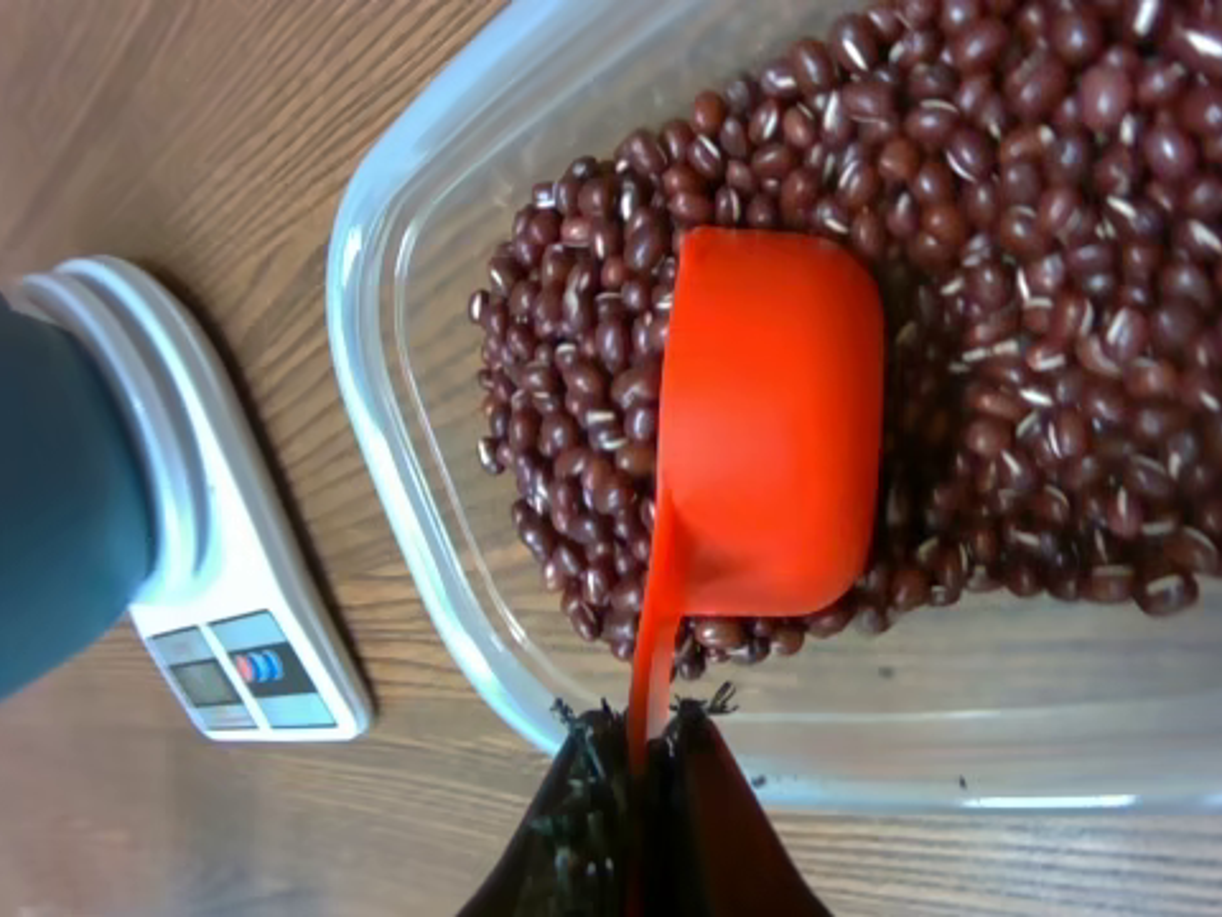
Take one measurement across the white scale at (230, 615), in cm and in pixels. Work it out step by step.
Physical size ≈ 21.3 cm
Edges: (75, 260), (286, 740)
Size in pixels = sqrt((286 - 75)^2 + (740 - 260)^2) = 524 px
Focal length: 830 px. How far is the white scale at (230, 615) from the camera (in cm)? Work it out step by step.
Distance = focal length * physical size / size in pixels = 830 * 21.3 / 524 = 33.7 cm
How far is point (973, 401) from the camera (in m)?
0.121
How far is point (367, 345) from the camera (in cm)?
14.9
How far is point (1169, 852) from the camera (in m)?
0.163
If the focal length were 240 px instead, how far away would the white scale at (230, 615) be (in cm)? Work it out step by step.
Distance = focal length * physical size / size in pixels = 240 * 21.3 / 524 = 9.8 cm
